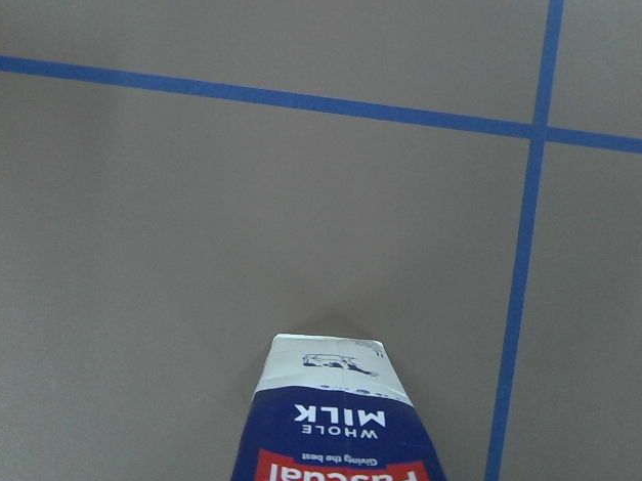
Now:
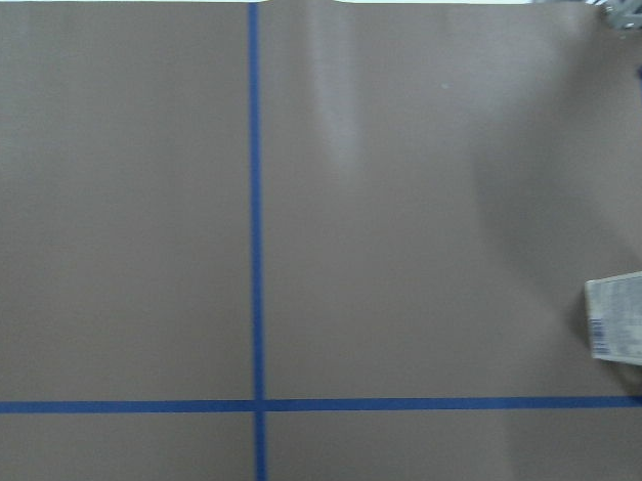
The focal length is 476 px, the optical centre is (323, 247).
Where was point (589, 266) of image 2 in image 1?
out of view
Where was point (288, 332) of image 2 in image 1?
[482, 33]
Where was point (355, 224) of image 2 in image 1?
out of view
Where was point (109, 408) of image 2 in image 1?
[227, 93]
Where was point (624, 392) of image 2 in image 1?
out of view
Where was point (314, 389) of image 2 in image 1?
[504, 114]
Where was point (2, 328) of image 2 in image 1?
out of view
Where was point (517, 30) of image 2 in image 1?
out of view
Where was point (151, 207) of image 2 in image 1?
out of view
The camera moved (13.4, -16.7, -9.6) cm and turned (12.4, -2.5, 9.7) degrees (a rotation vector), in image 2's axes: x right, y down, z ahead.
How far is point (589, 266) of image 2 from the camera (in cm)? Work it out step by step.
In image 1: out of view, so can't triangulate
Depth by eye ≈ 43.7 cm
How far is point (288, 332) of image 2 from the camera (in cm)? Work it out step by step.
In image 1: (482, 33)
Lens distortion: small
Without the rotation = (482, 33) rotated by (-12.4, 2.5, -9.7) degrees = (465, 122)
Parallax in y = 122 - 332 = -210 px
Pixels from centre = 122 - 247 = -125 px
Depth = (focal length * move down - pixels from centre * move ahead) / parallax = (476 * (-16.7) - (-125) * (-9.6)) / (-210) = (-7949.2 - 1200) / (-210) = -9149.2 / (-210) = 43.6 cm
